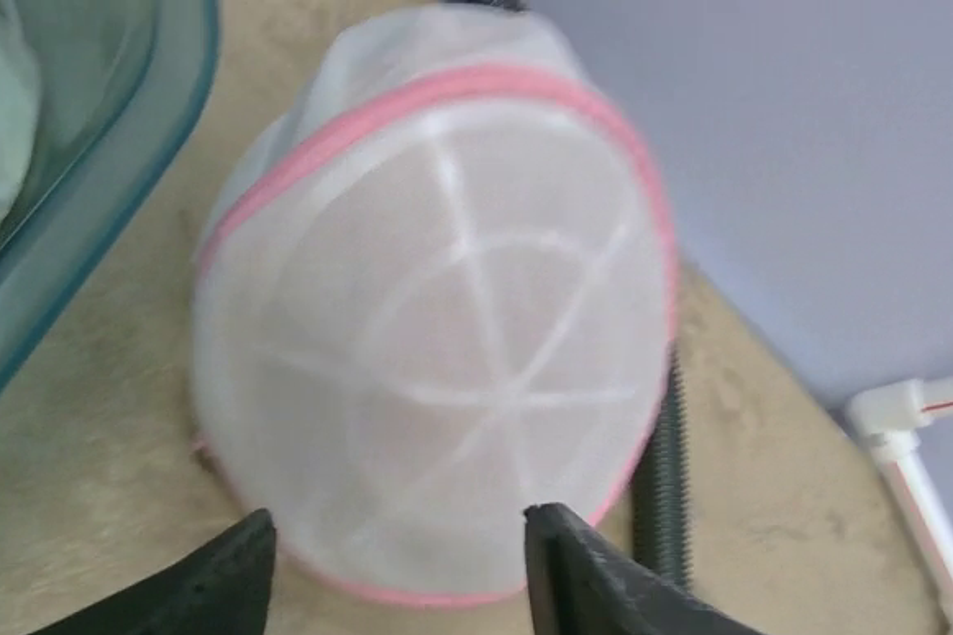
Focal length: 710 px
How far ahead of your fingertips is the laundry bag at (x=435, y=302), counting only the way the gripper faces? A rough figure will do. Spell it out.
Answer: five centimetres
aim check on the laundry bag at (x=435, y=302), tolerance 4.8 centimetres
Answer: yes
